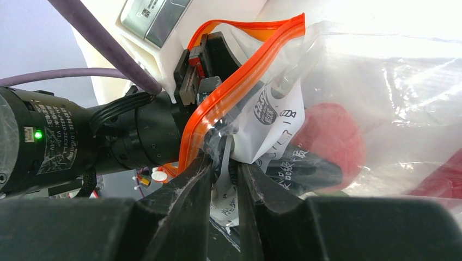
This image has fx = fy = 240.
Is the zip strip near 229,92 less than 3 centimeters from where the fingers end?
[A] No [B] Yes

[A] No

